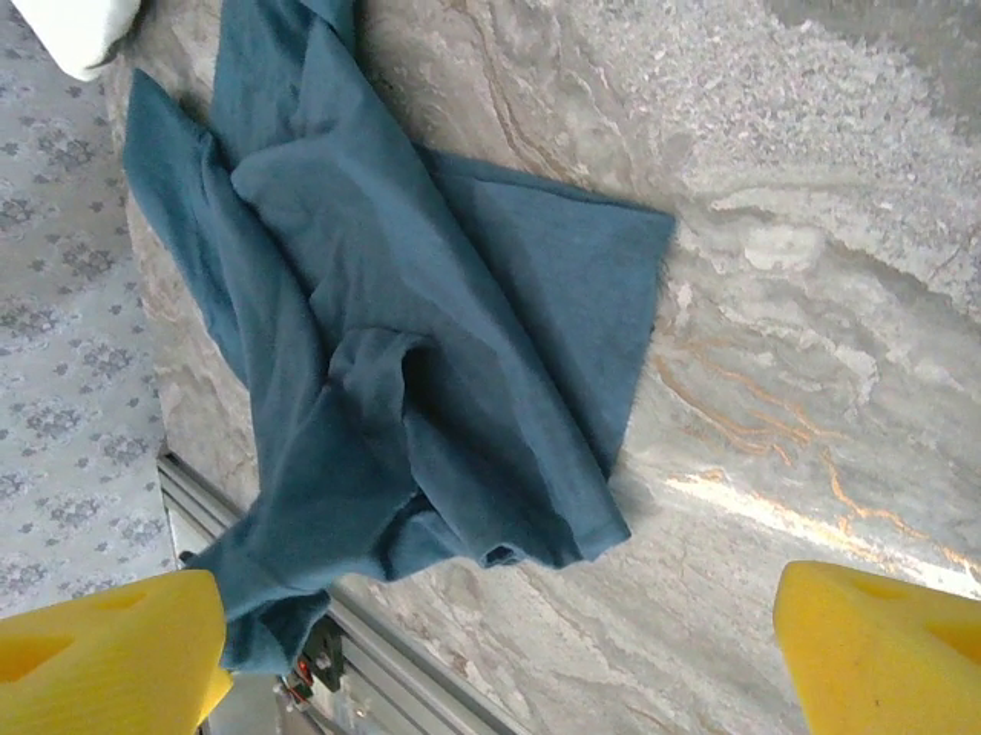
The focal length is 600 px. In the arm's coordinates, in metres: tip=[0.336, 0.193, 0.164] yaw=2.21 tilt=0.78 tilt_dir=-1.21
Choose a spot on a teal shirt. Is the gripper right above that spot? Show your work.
Teal shirt: at (416, 352)
Going straight down, the gripper lands at: (807, 389)
Error right in the image ≈ -0.188 m
Error up in the image ≈ -0.012 m (as if seen from straight overhead; perspective puts the point's pixel above the landing spot)
Image right, in the arm's axes = (cos(yaw), sin(yaw)) = (cos(2.21), sin(2.21)) = (-0.597, 0.803)
Image up, in the arm's axes = (-sin(yaw), cos(yaw)) = (-0.803, -0.597)
Move = error right * image right + error up * image up = -0.188 * (-0.597, 0.803) + (-0.012) * (-0.803, -0.597) = (0.122, -0.144) m
New position = tip + move = (0.336, 0.193) + (0.122, -0.144) = (0.458, 0.049) m
Distance to move = sqrt(0.122^2 + (-0.144)^2) = 0.189 m
Lined up (within 0.02 m)? 0.189 >= 0.02, so no
